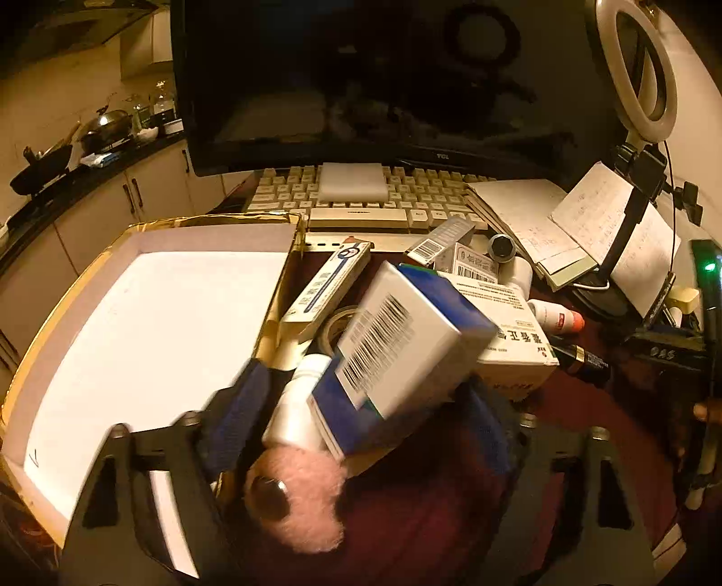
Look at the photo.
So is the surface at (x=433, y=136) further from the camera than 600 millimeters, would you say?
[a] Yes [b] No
[b]
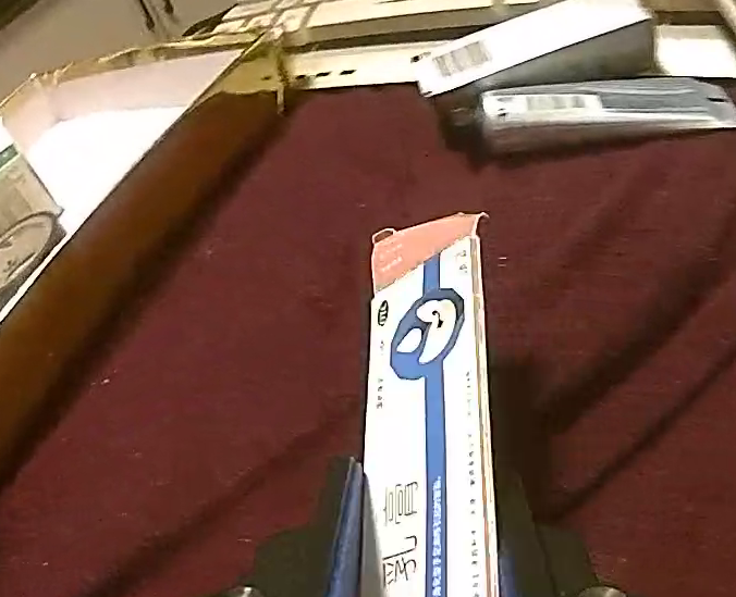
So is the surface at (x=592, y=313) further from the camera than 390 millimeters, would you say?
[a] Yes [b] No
[b]
